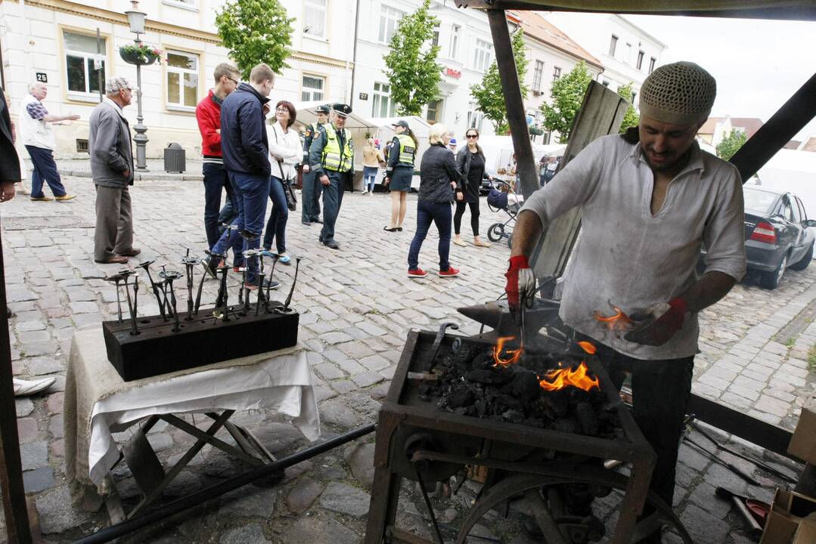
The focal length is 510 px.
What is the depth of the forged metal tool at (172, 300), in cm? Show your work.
Edge pixels: (170, 270), (173, 331)
Actual size across the view ≈ 25.7 cm
Apparent size = √((173 − 170)² + (331 − 270)²) = 61 px
Distance from the camera = focal length × actual size / apparent size = 510 × 25.7 / 61 = 214.9 cm
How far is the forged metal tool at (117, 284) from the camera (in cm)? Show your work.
Edge pixels: (108, 276), (122, 320)
Actual size across the view ≈ 18.3 cm
Apparent size = √((122 − 108)² + (320 − 276)²) = 46 px
Distance from the camera = focal length × actual size / apparent size = 510 × 18.3 / 46 = 202.9 cm
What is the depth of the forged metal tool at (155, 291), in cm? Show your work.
Edge pixels: (143, 261), (166, 315)
Actual size across the view ≈ 24.8 cm
Apparent size = √((166 − 143)² + (315 − 261)²) = 59 px
Distance from the camera = focal length × actual size / apparent size = 510 × 24.8 / 59 = 214.4 cm
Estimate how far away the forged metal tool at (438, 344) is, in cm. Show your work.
Edge pixels: (453, 322), (422, 371)
Actual size across the view ≈ 25.8 cm
Apparent size = √((453 − 422)² + (371 − 322)²) = 58 px
Distance from the camera = focal length × actual size / apparent size = 510 × 25.8 / 58 = 226.9 cm
